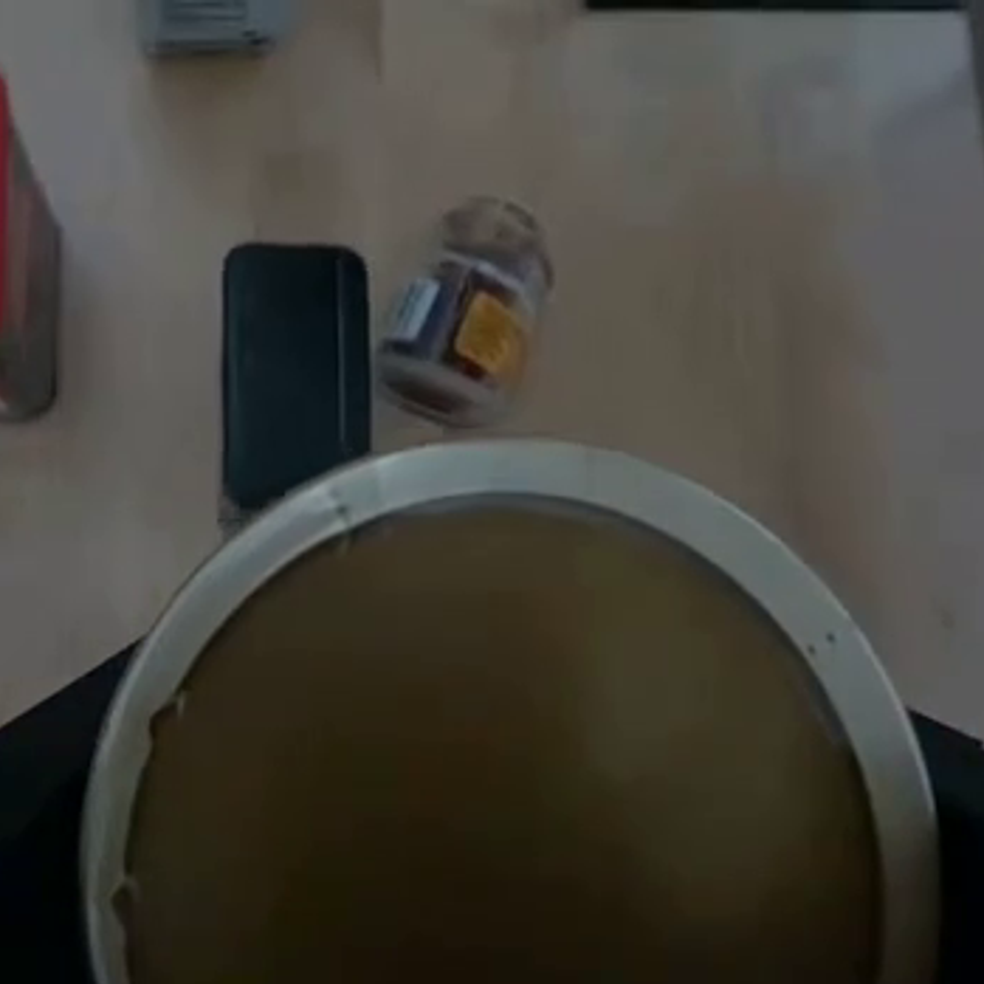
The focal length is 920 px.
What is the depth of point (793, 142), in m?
0.31
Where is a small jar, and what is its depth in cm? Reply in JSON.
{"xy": [455, 339], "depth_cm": 24.3}
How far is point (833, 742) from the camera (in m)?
0.06
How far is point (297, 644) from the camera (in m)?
0.06
